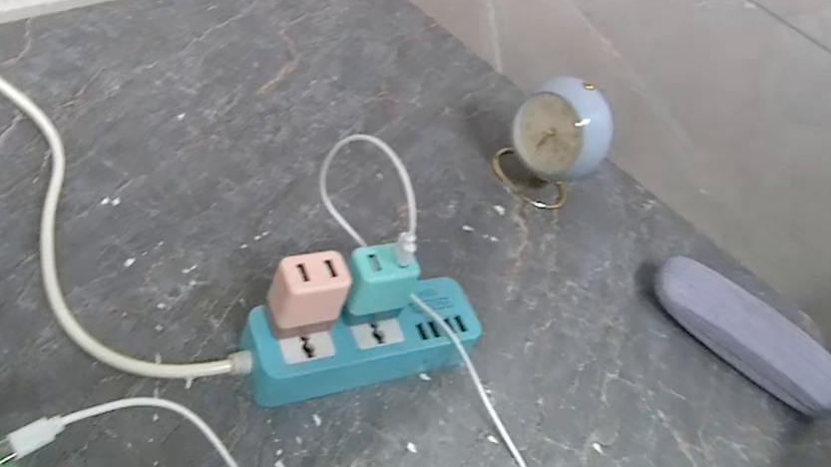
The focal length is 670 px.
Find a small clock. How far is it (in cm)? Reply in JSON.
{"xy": [561, 125], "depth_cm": 60.0}
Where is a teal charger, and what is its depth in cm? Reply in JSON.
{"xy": [381, 282], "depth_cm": 40.4}
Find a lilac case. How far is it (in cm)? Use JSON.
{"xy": [748, 333], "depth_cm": 53.9}
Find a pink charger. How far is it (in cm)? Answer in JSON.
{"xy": [308, 291], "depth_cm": 38.2}
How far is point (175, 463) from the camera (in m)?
0.371
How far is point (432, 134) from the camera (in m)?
0.651
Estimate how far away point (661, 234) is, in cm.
64.7
